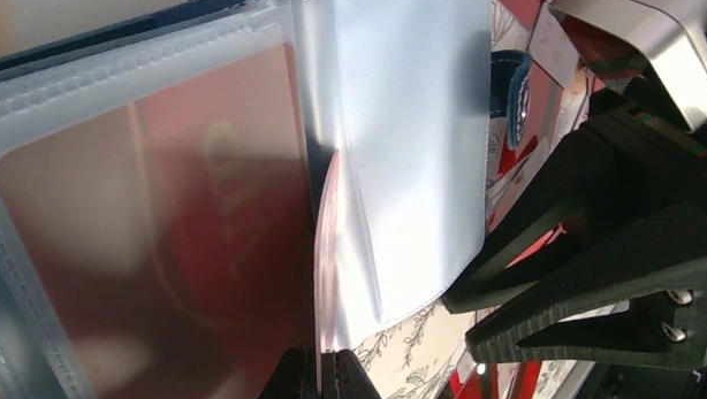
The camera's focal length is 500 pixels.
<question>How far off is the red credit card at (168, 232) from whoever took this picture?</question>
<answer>Approximately 8.6 cm.</answer>
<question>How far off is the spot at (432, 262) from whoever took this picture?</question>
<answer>Approximately 15.7 cm.</answer>
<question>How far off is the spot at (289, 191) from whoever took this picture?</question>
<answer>Approximately 10.9 cm.</answer>
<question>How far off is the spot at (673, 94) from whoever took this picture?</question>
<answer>Approximately 13.2 cm.</answer>
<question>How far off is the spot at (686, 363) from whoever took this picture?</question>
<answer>Approximately 17.7 cm.</answer>
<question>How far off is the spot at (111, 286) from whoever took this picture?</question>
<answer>Approximately 7.9 cm.</answer>
